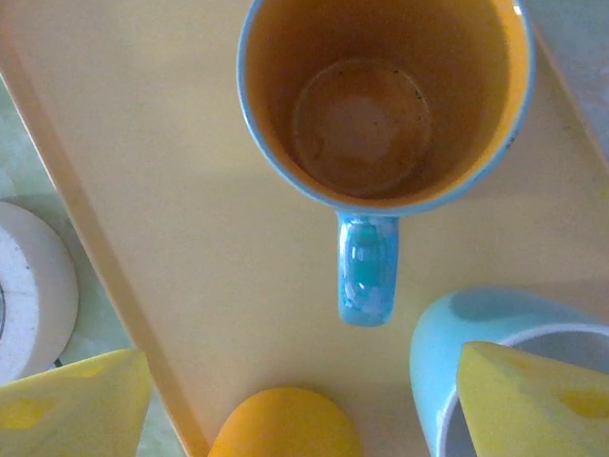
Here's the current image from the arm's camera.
in-plane offset from the gripper axis to the empty patterned blue cup near 382,74: 4cm to the right and 4cm up
left/right shift for the pale blue cup near 447,336: 6cm to the right
the pale blue cup near 447,336 distance along gripper axis: 5cm
jaw tips to the empty patterned blue cup near 382,74 forward along the approach axis: 16cm
